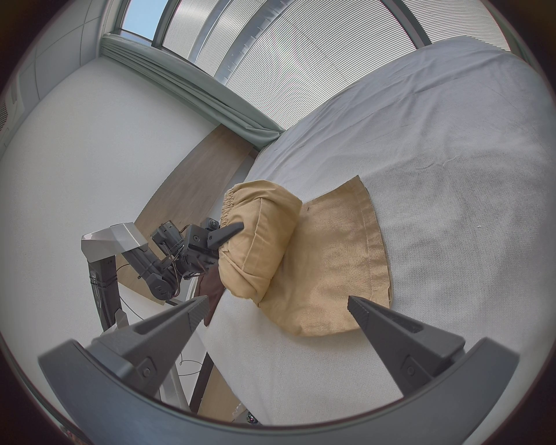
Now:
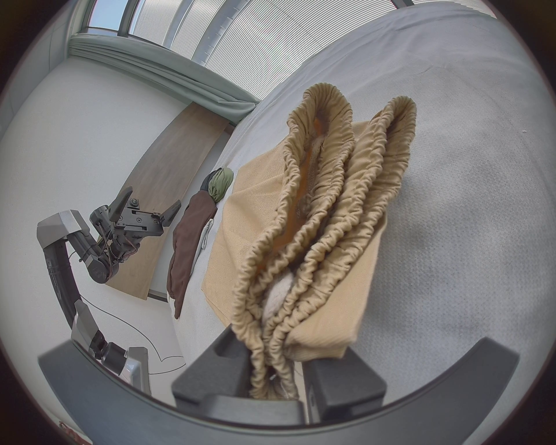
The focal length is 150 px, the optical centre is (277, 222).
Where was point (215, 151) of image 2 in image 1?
[240, 174]
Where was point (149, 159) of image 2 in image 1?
[179, 175]
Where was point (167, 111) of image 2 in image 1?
[196, 129]
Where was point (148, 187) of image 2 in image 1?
[177, 201]
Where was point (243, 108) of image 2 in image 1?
[268, 136]
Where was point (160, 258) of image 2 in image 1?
hidden
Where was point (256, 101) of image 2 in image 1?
[280, 130]
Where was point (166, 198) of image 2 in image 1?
[192, 213]
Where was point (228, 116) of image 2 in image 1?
[253, 141]
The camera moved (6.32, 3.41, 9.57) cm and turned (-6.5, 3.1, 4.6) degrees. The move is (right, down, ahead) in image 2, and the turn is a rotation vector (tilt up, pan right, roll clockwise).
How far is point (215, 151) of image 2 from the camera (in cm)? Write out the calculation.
Same point in image 1: (240, 174)
Lens distortion: too large to triangulate
Depth by eye ≈ 107.5 cm
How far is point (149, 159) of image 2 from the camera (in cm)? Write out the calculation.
Same point in image 1: (179, 175)
Lens distortion: too large to triangulate
Depth by eye ≈ 75.8 cm
